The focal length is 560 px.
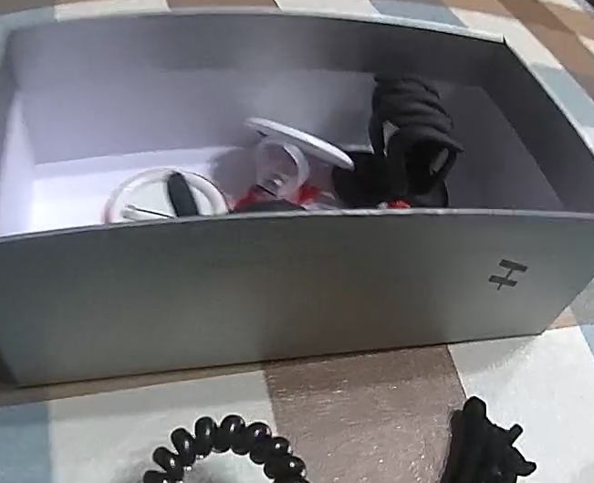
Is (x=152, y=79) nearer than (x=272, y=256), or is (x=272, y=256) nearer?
(x=272, y=256)

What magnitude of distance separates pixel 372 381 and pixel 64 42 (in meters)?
0.146

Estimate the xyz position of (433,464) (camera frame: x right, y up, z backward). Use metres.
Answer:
(0.042, -0.063, -0.153)

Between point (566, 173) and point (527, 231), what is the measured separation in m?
0.056

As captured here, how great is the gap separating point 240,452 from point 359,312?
5.1cm

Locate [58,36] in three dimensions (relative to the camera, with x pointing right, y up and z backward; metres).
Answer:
(-0.073, 0.070, -0.163)

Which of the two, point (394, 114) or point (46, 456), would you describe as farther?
point (394, 114)

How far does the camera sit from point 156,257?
0.116 m

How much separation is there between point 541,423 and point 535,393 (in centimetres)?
1.1

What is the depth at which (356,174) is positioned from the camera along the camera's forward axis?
214mm

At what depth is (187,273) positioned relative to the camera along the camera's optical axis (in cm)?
12.2

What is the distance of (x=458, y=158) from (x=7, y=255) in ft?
0.590

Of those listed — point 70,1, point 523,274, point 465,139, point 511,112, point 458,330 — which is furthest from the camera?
point 70,1

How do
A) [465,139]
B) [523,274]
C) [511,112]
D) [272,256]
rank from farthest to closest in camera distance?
[465,139], [511,112], [523,274], [272,256]

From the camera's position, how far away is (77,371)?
0.144m

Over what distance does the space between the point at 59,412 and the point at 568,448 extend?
163 millimetres

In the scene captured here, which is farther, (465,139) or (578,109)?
(578,109)

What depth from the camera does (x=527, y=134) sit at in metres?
0.196

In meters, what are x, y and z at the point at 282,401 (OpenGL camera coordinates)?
(-0.004, -0.046, -0.158)

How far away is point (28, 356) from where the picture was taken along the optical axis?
0.435ft

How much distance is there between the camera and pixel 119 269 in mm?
116

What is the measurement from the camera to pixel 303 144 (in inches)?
7.41

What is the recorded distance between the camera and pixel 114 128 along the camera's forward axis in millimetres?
197
